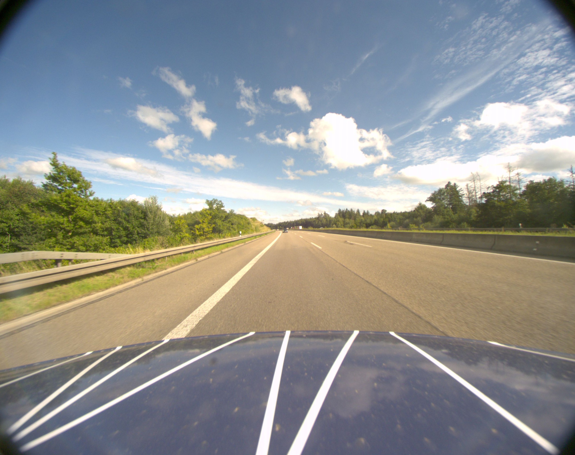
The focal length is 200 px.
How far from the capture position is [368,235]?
2706cm

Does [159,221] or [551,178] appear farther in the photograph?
[551,178]

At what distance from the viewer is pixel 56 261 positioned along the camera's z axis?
4.90m

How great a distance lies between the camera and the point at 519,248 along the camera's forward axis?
9416mm

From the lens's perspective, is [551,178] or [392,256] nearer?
[392,256]

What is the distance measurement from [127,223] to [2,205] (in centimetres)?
1298

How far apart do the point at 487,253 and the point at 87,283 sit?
1632 centimetres

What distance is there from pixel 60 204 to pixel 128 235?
112 ft

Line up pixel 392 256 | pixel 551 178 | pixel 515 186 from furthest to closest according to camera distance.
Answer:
pixel 515 186 > pixel 551 178 > pixel 392 256

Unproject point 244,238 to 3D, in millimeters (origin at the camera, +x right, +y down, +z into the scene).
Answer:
(-5945, 1173, 27378)

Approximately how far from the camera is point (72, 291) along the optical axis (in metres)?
5.11

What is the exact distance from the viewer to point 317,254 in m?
11.7

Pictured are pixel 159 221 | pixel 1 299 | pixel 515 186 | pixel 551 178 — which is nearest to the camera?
pixel 1 299

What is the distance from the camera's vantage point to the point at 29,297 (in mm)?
4620

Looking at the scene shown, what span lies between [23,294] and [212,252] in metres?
9.34

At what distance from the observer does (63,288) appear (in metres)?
5.28

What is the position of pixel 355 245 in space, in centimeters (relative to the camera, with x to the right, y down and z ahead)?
(533, 127, 1600)

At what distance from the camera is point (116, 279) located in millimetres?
6522

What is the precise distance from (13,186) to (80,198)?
115 feet

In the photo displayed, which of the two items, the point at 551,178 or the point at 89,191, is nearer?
the point at 89,191

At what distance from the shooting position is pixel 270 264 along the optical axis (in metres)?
9.36

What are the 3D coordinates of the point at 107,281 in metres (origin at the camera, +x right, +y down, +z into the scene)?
(-5.58, 1.58, 6.21)

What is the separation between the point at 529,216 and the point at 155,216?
315ft
